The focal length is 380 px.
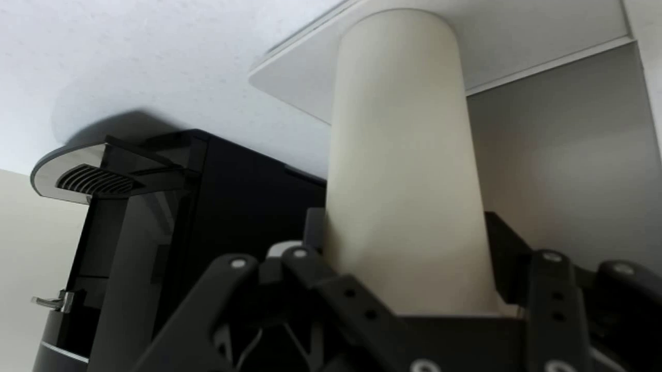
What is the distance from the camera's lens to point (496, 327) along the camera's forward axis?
92mm

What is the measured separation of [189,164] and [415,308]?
0.28 metres

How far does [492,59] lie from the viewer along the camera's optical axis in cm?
20.1

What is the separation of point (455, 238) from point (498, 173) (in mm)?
91

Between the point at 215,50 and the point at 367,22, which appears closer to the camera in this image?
the point at 367,22

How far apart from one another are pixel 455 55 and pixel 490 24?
0.073ft

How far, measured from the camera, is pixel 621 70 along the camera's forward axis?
0.18m

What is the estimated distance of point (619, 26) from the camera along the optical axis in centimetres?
17.2

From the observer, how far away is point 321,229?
14.2 centimetres

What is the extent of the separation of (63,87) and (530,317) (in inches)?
13.87

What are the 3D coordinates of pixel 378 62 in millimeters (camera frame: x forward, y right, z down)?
(167, 20, -55)

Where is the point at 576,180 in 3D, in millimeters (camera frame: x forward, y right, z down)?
(180, 115, -4)

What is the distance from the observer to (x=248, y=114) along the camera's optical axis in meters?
0.33

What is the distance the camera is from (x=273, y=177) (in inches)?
16.49

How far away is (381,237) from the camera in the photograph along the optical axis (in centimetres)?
13.5

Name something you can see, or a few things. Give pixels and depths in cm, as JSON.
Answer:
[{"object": "cup", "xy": [403, 144], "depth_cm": 14.8}, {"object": "pale tray", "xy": [538, 44], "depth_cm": 18.7}]

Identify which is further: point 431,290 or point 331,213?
point 331,213

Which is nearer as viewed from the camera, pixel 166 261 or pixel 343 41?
pixel 343 41
